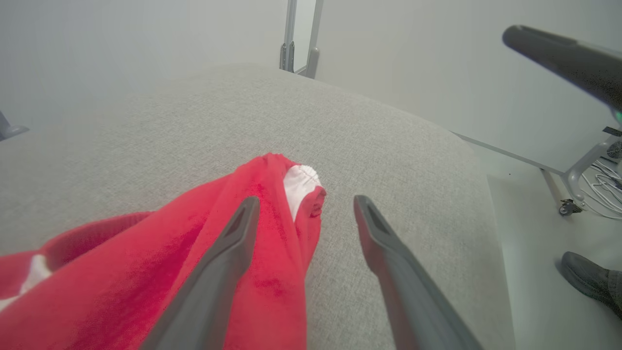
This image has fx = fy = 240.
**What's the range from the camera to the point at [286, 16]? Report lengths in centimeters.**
96.8 centimeters

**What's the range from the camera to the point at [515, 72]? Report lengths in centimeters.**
85.4 centimeters

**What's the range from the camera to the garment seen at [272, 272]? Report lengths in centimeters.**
11.5 centimeters

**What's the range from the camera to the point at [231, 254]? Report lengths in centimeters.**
7.4 centimeters

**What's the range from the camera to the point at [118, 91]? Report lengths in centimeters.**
53.9 centimeters

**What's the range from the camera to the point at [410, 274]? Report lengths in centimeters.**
6.7 centimeters

